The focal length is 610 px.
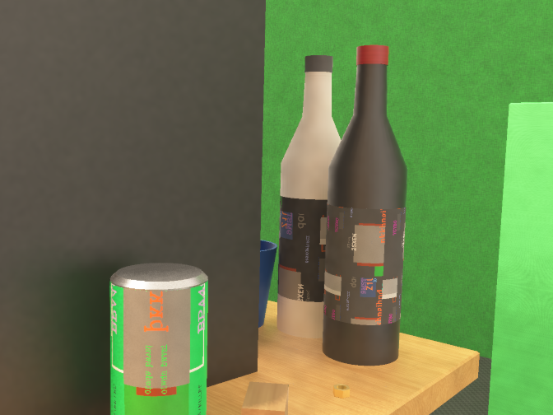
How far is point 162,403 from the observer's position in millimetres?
391

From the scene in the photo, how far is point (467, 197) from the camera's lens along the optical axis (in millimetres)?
2847

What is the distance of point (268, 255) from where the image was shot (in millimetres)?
675

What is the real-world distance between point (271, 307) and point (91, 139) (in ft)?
1.343

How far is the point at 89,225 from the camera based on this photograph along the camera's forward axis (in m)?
0.433

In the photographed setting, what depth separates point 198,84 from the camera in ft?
1.597

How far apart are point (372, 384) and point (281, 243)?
19.4cm

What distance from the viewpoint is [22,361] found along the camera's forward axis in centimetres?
40.9

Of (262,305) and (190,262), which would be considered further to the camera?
(262,305)

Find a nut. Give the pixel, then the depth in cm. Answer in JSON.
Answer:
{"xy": [341, 391], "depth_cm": 51.3}

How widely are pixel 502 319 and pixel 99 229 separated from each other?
5.620 feet

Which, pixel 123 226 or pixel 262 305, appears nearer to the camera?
pixel 123 226

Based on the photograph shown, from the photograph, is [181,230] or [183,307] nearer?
[183,307]

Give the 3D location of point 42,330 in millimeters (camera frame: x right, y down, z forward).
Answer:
(-162, 85, 417)

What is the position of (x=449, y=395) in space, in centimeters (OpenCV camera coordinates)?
(16.3, 17.7, 58.9)

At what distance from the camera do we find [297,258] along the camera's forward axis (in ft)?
2.160

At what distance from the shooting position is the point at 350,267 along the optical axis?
0.582 m

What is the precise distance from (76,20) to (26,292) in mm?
188

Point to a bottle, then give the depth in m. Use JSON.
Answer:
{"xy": [365, 227], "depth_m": 0.574}
